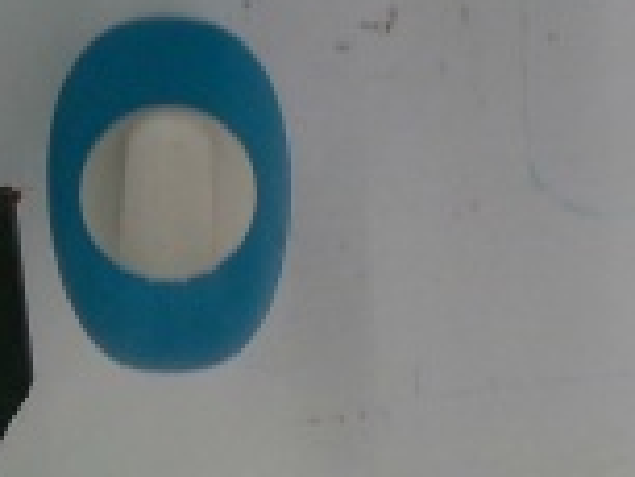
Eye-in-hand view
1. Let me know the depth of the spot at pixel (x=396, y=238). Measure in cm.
37.6 cm
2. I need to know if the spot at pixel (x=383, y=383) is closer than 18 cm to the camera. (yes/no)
no
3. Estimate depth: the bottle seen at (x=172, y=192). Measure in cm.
16.6 cm
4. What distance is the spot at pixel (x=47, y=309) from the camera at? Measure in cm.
36.0 cm
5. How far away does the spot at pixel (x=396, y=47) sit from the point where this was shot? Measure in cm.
36.2 cm
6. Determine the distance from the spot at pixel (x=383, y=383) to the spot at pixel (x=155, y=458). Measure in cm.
10.0 cm
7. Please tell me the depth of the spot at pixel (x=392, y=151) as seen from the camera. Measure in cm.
36.9 cm
